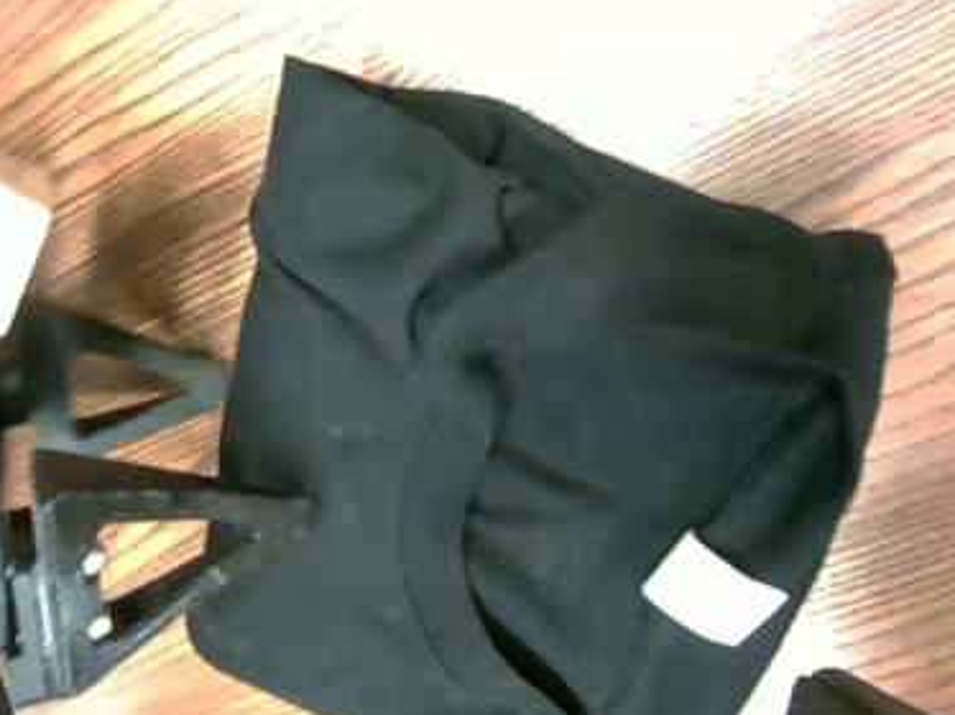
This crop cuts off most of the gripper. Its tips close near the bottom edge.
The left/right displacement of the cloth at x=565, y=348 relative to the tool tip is 51mm to the right.
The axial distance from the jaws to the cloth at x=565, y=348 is 171mm.
